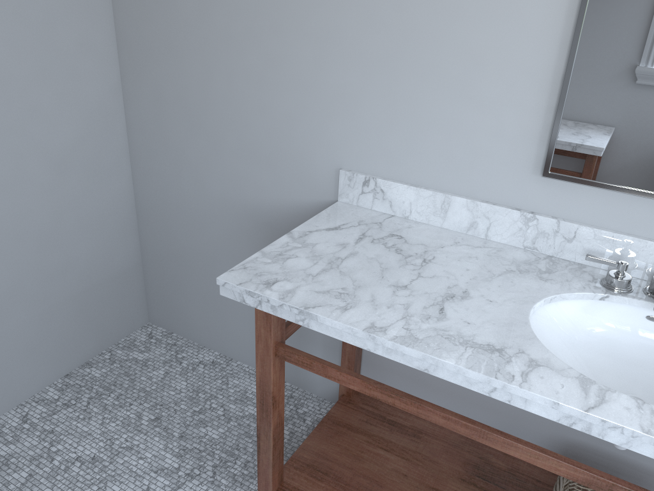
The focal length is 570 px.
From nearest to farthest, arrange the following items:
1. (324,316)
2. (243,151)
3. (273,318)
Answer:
(324,316), (273,318), (243,151)

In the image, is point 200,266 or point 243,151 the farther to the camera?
point 200,266

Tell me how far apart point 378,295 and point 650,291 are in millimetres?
687

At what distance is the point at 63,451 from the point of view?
2000 millimetres

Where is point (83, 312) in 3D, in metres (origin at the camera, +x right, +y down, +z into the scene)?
(-1.01, 0.28, 2.36)

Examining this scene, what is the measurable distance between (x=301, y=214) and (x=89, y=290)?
1005mm

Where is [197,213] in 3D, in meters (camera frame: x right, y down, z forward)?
(-0.52, -0.13, 2.27)

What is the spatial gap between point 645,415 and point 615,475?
2.95 ft

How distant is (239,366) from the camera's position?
2460 mm

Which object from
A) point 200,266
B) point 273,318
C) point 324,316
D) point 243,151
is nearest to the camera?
point 324,316

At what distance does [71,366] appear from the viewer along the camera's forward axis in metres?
2.37

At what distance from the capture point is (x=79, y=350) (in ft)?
7.84

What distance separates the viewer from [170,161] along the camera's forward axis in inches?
88.2

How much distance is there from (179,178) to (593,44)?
5.04ft

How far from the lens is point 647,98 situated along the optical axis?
4.35 feet

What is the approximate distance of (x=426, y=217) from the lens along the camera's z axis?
5.71 feet

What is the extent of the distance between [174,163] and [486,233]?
1250 mm

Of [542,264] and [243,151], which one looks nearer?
[542,264]

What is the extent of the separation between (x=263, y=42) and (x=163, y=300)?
131 cm

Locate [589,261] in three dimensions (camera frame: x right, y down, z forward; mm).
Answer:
(713, 43, 1540)

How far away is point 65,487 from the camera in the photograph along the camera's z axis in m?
1.86

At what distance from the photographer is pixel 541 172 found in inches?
60.5

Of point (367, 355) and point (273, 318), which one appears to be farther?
point (367, 355)
